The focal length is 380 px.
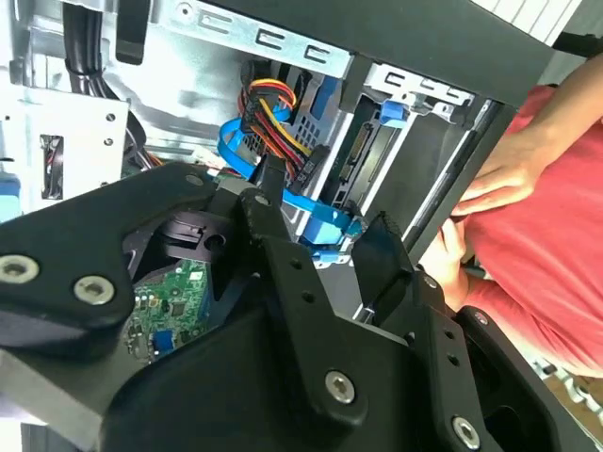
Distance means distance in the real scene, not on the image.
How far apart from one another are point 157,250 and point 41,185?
0.268 ft

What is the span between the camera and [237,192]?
0.11m

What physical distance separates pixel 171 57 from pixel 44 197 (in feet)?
0.60

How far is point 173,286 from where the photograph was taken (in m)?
0.41

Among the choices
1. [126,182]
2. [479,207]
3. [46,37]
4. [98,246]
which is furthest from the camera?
[479,207]

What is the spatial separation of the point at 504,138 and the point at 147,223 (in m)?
0.54

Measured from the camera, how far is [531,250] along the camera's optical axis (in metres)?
0.70

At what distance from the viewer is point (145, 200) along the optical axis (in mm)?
88

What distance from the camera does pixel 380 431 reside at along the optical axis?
65 mm

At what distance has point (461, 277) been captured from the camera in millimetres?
796

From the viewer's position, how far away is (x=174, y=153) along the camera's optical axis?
334 millimetres

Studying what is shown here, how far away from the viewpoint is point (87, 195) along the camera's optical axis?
0.08 m

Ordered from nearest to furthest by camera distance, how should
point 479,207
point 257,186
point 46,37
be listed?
point 257,186 → point 46,37 → point 479,207

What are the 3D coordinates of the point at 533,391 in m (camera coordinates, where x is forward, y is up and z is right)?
(0.088, -0.040, 0.056)

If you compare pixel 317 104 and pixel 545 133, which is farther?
pixel 545 133

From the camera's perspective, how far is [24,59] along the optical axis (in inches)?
4.93

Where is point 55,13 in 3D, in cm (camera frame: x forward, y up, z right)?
(19.5, 11.1, -12.9)

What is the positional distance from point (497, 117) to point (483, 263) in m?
0.65

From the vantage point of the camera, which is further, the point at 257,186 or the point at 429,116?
the point at 429,116

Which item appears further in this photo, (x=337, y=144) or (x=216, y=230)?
(x=337, y=144)

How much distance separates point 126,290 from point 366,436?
49mm

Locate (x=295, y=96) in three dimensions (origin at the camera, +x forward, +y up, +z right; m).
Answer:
(0.257, 0.088, -0.003)

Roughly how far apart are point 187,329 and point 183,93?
29.3 cm
